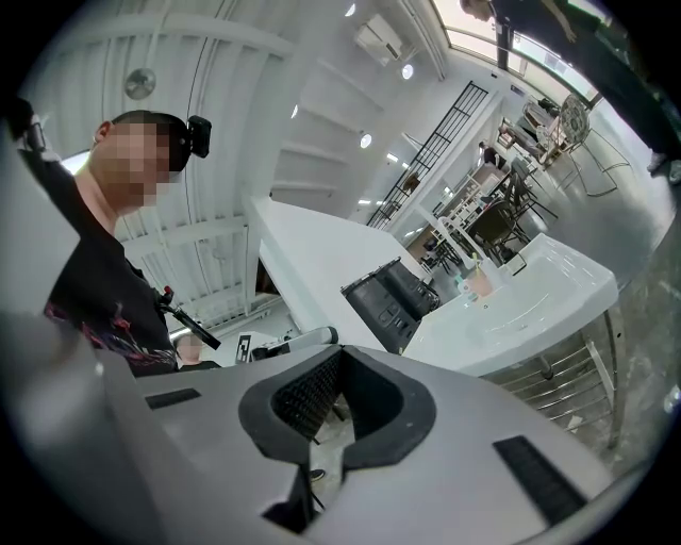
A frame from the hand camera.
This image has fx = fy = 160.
Out of the surface at 402,379 and the surface at 409,134, which is closer in?
Answer: the surface at 402,379
Out of the surface at 235,332 and the surface at 268,170, which is closer in?
Answer: the surface at 268,170
Out of the surface at 371,176 and the surface at 223,293, which is closer in?
Answer: the surface at 223,293
